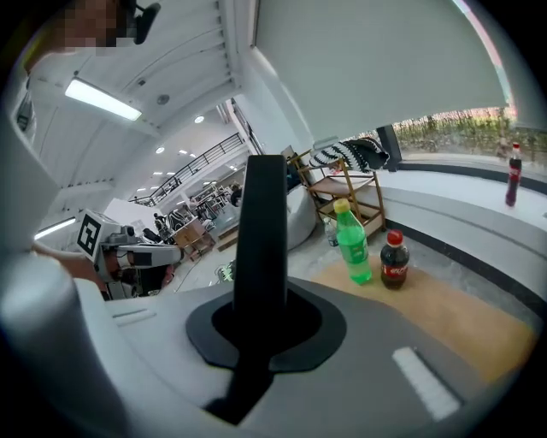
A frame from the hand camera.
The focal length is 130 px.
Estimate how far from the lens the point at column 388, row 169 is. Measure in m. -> 0.817 meters
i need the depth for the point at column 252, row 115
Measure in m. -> 2.543 meters
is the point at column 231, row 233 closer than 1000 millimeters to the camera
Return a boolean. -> false
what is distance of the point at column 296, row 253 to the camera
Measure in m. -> 1.275 meters
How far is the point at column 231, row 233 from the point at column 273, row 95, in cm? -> 247.4 centimeters
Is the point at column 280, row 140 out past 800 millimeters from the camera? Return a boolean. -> true
